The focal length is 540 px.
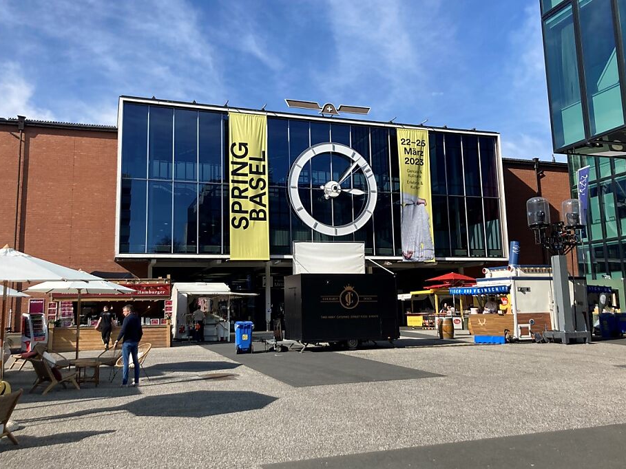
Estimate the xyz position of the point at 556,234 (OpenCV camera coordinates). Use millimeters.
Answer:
(9507, 12, 21171)

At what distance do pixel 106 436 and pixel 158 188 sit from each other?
85.4ft

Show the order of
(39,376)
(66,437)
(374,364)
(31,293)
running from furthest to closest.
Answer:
1. (31,293)
2. (374,364)
3. (39,376)
4. (66,437)

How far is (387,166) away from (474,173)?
21.7ft

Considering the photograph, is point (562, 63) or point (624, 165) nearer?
point (562, 63)

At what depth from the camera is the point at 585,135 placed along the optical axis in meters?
14.8

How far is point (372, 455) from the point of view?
5834 mm

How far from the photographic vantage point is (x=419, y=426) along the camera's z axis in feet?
23.5

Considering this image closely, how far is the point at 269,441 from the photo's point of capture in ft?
21.1

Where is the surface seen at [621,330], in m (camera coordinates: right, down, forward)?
(13.50, 4.20, 23.70)

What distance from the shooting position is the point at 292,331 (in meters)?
19.3

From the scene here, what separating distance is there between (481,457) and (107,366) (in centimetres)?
1236

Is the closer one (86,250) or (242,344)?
(242,344)

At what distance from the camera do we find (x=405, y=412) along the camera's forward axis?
7.99m

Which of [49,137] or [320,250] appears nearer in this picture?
[320,250]

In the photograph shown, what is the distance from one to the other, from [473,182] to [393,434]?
33.2 m

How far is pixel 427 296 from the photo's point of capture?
37.2 metres

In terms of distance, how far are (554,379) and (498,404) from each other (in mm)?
3253

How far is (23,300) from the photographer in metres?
31.1

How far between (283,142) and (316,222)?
17.9 ft

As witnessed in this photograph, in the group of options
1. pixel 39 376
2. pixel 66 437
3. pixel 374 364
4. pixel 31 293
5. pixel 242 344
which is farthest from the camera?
pixel 31 293

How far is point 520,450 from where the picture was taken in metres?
5.98

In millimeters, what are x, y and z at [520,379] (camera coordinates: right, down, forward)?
(4280, 2997, 11139)
